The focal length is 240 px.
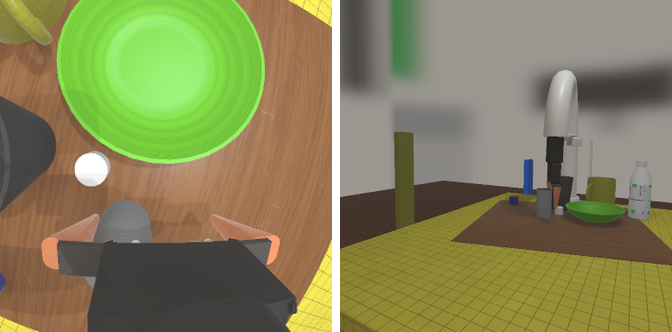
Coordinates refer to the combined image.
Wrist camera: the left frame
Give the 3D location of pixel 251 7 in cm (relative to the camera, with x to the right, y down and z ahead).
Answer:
(9.4, -15.8, 20.2)

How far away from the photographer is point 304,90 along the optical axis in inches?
8.67

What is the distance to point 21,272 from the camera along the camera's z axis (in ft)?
0.680

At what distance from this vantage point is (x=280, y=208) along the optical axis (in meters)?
0.233

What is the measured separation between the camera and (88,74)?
0.178 meters

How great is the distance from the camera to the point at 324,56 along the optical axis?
219 mm

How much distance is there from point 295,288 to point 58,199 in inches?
11.64

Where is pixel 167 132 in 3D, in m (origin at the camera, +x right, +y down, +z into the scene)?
(0.002, -0.027, 0.195)

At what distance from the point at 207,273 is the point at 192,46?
0.185m

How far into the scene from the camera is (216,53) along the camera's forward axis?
19.7 centimetres

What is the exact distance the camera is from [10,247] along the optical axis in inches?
7.97

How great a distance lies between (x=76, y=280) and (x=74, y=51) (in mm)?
214

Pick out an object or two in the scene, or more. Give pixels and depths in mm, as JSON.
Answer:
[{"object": "cylinder", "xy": [92, 168], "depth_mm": 182}, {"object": "bowl", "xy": [160, 65], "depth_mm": 195}]

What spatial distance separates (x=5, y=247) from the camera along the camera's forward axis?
20.2 centimetres
